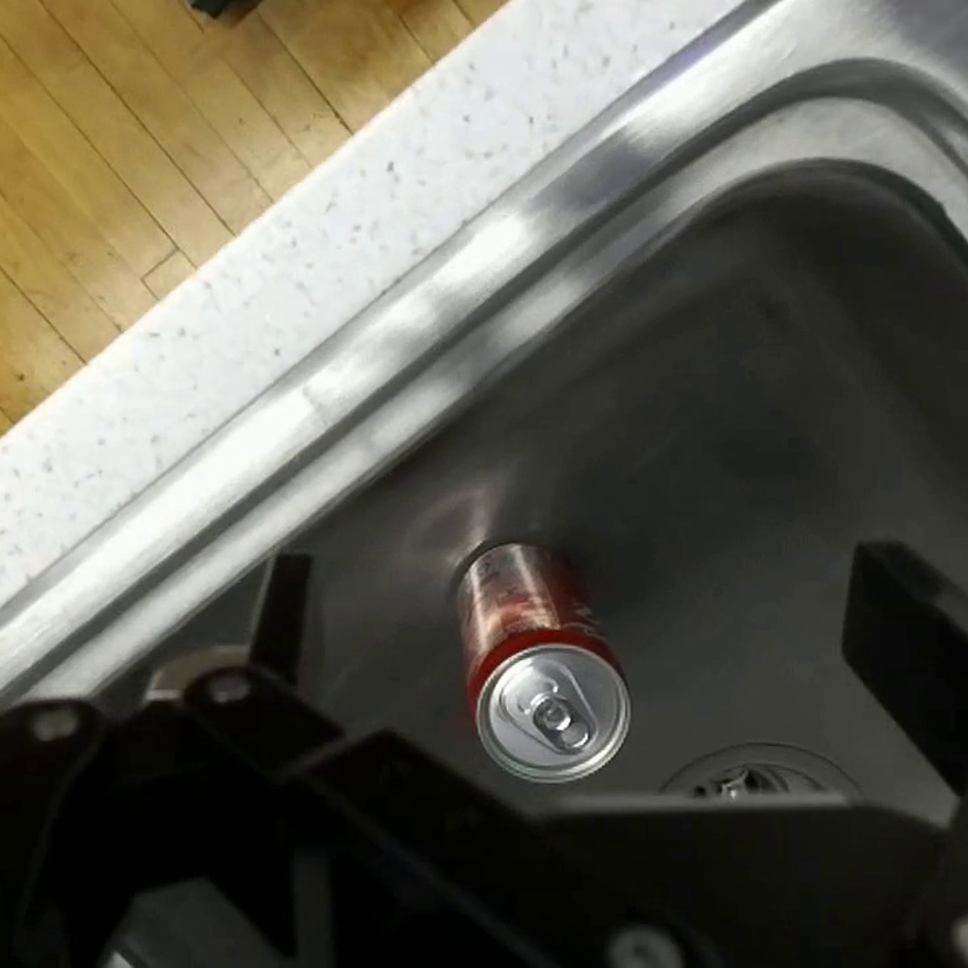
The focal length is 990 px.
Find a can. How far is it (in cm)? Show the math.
Position in the image: (547, 690)
Endpoints: (467, 691), (600, 636)
Size in pixels = sqrt((600 - 467)**2 + (691 - 636)**2) = 144 px
Actual size ~ 5.2 cm
Distance = focal length * actual size / size in pixels = 990 * 5.2 / 144 = 35.8 cm
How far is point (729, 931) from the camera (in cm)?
8.3
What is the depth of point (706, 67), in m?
0.268
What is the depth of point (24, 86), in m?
1.095
